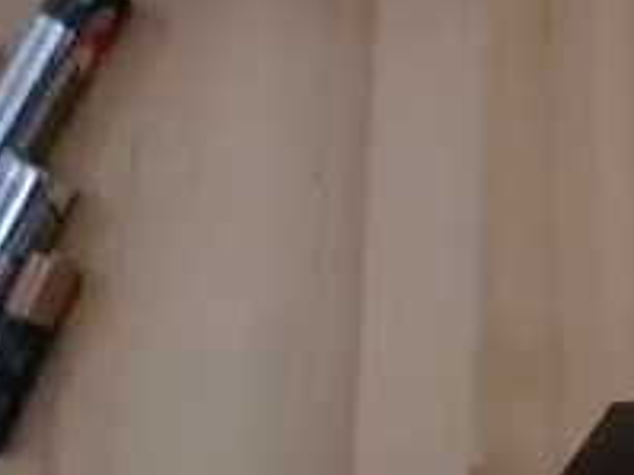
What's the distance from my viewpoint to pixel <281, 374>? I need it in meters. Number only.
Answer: 0.196
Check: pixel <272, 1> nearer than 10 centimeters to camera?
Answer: no
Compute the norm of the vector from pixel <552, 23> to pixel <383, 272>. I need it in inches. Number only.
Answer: 2.2
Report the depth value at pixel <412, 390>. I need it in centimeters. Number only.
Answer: 18.1
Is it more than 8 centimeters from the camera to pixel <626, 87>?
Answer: yes
